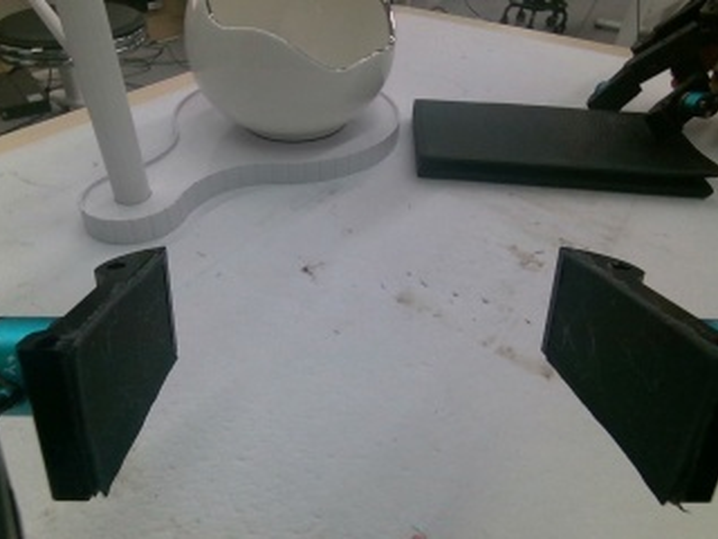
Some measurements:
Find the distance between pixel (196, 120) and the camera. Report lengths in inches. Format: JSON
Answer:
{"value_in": 13.7}
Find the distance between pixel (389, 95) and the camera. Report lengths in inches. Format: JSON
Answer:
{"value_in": 17.2}
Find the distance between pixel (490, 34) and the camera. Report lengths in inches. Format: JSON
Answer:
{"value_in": 23.6}
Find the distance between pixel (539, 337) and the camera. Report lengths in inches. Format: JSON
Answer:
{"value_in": 8.9}
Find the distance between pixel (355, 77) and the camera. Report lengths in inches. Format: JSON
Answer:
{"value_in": 11.3}
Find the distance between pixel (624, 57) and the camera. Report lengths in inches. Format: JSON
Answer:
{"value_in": 21.8}
